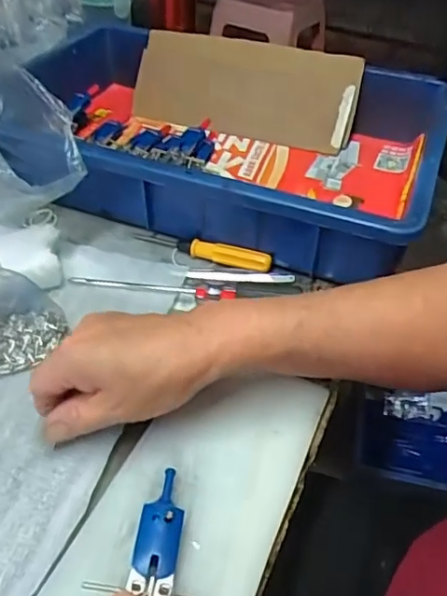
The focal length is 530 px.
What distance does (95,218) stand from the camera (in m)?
0.485

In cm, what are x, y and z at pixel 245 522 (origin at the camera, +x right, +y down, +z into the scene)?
(1.2, 11.8, 27.8)

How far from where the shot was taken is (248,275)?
42.8cm

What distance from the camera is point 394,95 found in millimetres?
584

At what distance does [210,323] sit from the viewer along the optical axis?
0.935 ft

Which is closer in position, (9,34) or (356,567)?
(356,567)

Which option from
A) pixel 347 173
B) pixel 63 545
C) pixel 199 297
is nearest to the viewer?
pixel 63 545

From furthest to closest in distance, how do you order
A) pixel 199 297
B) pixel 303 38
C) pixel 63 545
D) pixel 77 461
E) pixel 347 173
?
pixel 303 38 → pixel 347 173 → pixel 199 297 → pixel 77 461 → pixel 63 545

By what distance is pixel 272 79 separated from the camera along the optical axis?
1.945 ft

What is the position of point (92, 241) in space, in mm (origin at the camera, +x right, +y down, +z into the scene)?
(-115, -50, 465)

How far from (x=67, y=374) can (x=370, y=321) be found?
0.164m

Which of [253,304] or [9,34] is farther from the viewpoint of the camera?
[9,34]

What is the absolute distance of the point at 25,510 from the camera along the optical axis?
28.2 cm

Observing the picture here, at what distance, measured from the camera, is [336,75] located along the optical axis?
1.887ft

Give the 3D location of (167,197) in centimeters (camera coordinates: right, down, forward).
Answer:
(-4.5, -8.1, 42.6)

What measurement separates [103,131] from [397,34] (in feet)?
7.341

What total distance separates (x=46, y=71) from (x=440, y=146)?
44.9 cm

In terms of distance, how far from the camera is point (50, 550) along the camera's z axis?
0.263 metres

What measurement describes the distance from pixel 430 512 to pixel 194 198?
12.53 inches

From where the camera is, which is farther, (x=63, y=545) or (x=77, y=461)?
(x=77, y=461)

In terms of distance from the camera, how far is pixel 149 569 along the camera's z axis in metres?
0.245

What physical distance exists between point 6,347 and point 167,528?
0.568ft

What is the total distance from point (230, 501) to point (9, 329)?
0.619ft
